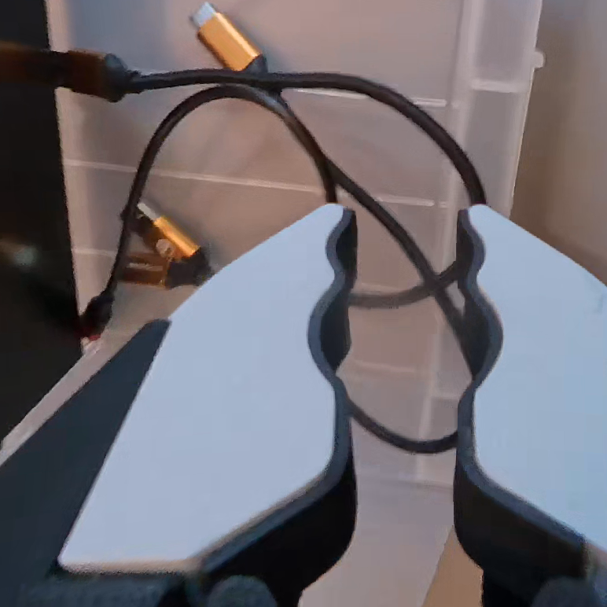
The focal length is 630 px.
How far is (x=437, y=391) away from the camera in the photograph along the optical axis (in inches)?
9.56

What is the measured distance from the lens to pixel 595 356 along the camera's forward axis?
83mm

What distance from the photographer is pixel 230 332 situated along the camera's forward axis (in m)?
0.096

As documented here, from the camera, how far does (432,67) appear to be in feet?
0.641

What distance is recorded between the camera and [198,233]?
0.796 feet
